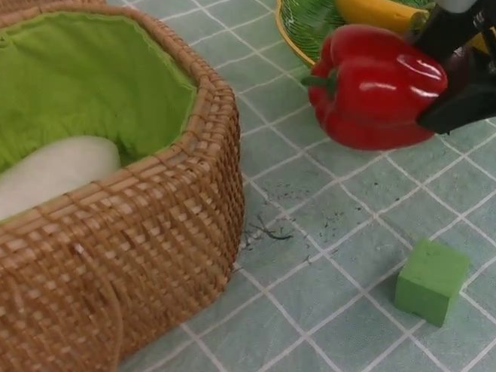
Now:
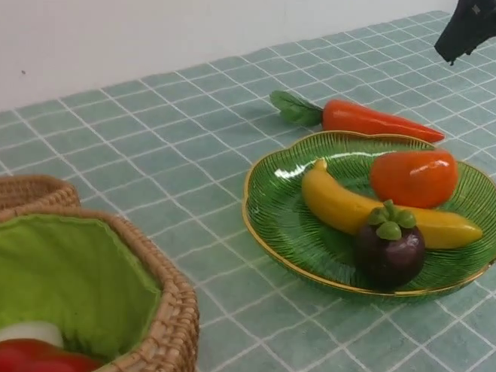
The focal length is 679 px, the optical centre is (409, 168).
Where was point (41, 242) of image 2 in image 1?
[71, 42]
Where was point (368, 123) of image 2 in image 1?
out of view
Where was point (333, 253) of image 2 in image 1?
hidden
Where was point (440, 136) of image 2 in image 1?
out of view
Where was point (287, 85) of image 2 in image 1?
out of view
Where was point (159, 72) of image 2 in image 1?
out of view
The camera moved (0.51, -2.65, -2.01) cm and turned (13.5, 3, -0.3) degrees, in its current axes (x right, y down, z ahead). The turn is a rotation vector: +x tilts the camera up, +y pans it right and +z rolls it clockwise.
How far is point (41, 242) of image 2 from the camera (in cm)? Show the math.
In image 1: (71, 42)
Lens distortion: small
Corrected for the turn = (71, 42) rotated by (-13.5, -3, 0.3) degrees = (32, 200)
Shift in y = 200 - 242 = -42 px
Pixels from centre = 200 - 168 = 32 px
Depth = (focal length * move down - pixels from centre * move ahead) / shift = (679 * (-2.65) - 32 * (-2.01)) / (-42) = (-1799.35 - (-64.32)) / (-42) = -1735.03 / (-42) = 41.3 cm
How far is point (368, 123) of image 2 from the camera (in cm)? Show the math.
In image 1: out of view, so can't triangulate
Depth by eye ≈ 74.2 cm
